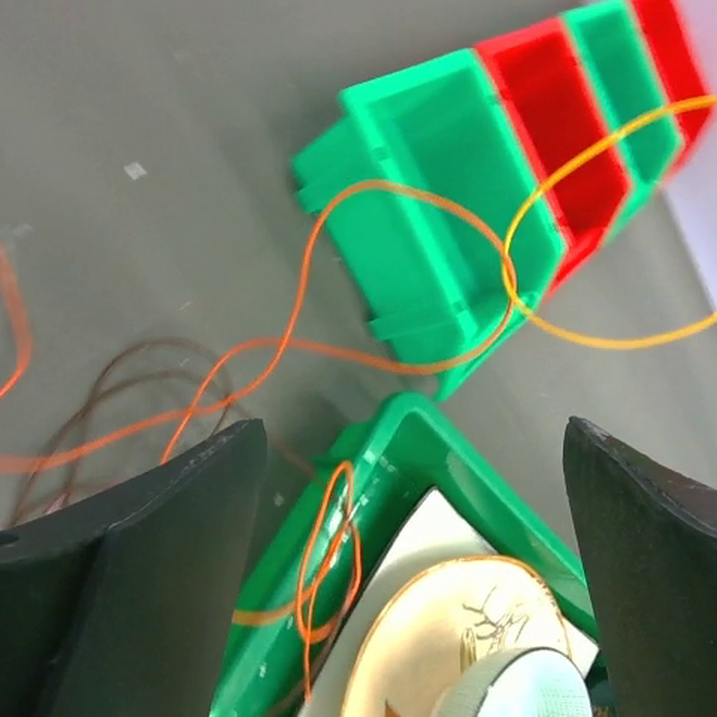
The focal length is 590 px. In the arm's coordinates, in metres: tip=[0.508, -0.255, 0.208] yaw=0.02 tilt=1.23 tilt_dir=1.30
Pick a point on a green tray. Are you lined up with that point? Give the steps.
Green tray: at (407, 454)
Spot straight below the gripper: (184, 472)
Error right in the picture ≈ 0.122 m
Error up in the picture ≈ 0.015 m
Picture right, in the arm's axes = (cos(yaw), sin(yaw)) = (cos(0.02), sin(0.02)) = (1.000, 0.020)
Picture up, in the arm's axes = (-sin(yaw), cos(yaw)) = (-0.020, 1.000)
Move = error right × picture right + error up × picture up = 0.122 × (1.000, 0.020) + 0.015 × (-0.020, 1.000) = (0.122, 0.017) m
New position = tip + move = (0.508, -0.255) + (0.122, 0.017) = (0.630, -0.238) m
Distance to move = √(0.122² + 0.017²) = 0.123 m
Lined up (within 0.02 m)? 0.123 ≥ 0.02, so no
